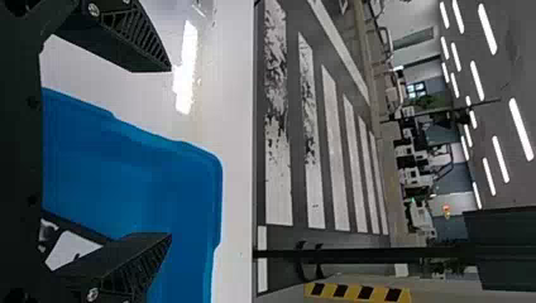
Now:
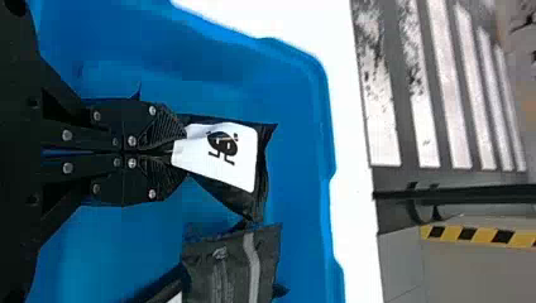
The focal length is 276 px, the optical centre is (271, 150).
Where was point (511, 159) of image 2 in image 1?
[378, 224]
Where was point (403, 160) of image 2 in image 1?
[295, 221]
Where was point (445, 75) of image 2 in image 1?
[333, 149]
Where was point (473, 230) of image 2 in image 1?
[345, 287]
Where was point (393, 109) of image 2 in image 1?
[290, 174]
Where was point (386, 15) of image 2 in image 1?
[290, 96]
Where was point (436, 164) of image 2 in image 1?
[322, 226]
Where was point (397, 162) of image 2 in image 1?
[290, 222]
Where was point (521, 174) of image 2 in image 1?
[385, 237]
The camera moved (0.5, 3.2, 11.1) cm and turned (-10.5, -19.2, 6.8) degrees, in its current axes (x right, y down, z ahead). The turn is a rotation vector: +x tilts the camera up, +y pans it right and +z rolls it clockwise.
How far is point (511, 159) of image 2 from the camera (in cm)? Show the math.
In image 1: (378, 224)
Lens distortion: small
Corrected for the turn = (378, 224) rotated by (10.5, 19.2, -6.8) degrees = (507, 160)
Parallax in x = 507 - 511 = -4 px, too small to triangulate
Depth by eye ≈ 420.7 cm
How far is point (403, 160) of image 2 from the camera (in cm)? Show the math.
In image 1: (295, 221)
Lens distortion: small
Corrected for the turn = (295, 221) rotated by (10.5, 19.2, -6.8) degrees = (399, 163)
Parallax in x = 399 - 403 = -4 px, too small to triangulate
Depth by eye ≈ 207.1 cm
